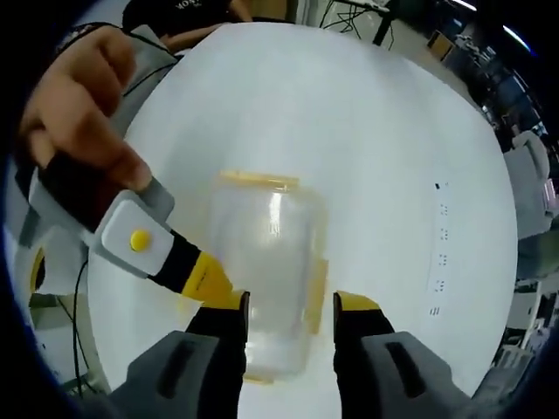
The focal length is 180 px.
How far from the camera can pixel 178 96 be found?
0.829ft

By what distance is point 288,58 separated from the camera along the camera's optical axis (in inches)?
11.37

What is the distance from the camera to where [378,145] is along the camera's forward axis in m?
0.248

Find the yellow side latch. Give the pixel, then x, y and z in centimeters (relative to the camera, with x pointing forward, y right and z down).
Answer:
(315, 292), at (19.7, 3.4, 9.3)

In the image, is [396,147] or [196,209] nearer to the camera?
[196,209]

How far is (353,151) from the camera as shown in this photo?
24.1 centimetres

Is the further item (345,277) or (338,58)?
(338,58)

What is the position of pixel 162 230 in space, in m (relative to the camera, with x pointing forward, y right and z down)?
(0.065, -0.052, 0.008)

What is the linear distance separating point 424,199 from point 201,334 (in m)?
0.316

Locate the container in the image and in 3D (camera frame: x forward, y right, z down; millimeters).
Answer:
(265,263), at (203, -23, 58)

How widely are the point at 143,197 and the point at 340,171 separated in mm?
220

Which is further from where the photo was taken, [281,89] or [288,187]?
[281,89]

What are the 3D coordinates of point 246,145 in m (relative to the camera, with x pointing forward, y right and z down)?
(0.234, -0.053, -0.090)

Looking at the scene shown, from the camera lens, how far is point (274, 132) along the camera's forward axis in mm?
240

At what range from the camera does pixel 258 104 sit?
0.251 metres

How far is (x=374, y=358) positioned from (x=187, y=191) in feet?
0.812

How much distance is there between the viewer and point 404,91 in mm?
297

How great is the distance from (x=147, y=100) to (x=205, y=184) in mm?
276

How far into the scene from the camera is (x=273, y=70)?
0.275m
